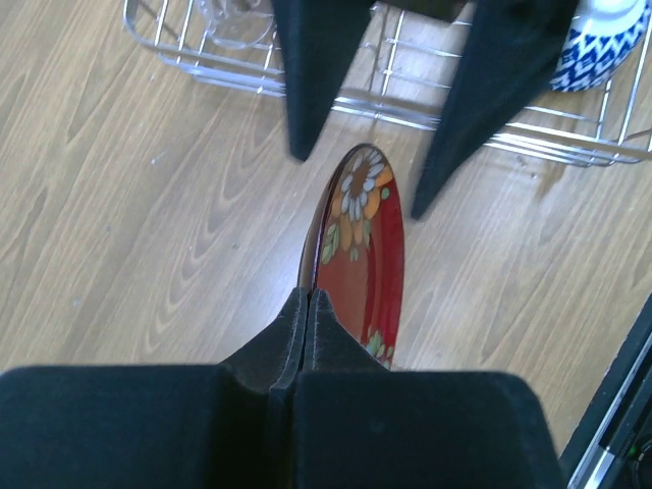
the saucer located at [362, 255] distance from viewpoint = 8.7 inches.
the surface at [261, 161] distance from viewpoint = 15.0 inches.
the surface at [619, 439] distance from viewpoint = 14.4 inches.
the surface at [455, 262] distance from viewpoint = 14.7 inches.
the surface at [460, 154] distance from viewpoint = 5.5 inches.
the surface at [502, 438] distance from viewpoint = 1.2 inches.
